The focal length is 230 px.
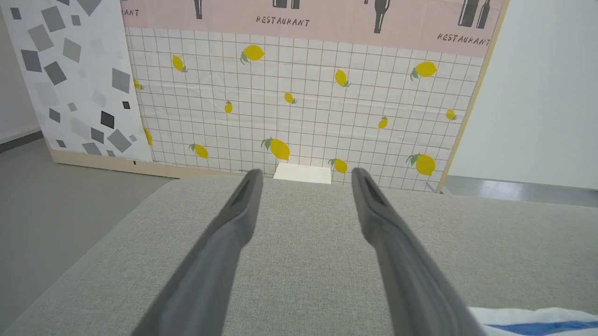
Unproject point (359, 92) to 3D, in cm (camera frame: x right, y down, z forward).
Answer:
(22.3, -24.0, 81.4)

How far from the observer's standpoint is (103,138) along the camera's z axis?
99.7 cm

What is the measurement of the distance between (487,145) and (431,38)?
62.4cm

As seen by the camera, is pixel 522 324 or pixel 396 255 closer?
pixel 396 255

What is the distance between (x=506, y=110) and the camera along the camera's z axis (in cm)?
95.1

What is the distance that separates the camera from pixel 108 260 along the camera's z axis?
267 mm

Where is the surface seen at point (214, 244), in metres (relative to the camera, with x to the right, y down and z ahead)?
(-0.026, 0.027, 0.073)

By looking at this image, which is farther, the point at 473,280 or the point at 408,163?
the point at 408,163

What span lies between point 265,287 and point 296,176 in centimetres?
64.7

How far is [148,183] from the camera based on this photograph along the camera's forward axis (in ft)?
3.367

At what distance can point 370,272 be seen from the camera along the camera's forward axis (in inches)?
10.04

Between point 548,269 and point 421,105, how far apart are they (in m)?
0.651

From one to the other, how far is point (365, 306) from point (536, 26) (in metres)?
1.217

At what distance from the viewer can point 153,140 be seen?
0.979 m

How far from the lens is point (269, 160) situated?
38.16 inches

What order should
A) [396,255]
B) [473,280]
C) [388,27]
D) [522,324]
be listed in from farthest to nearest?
[388,27], [473,280], [522,324], [396,255]

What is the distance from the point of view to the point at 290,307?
21.7cm
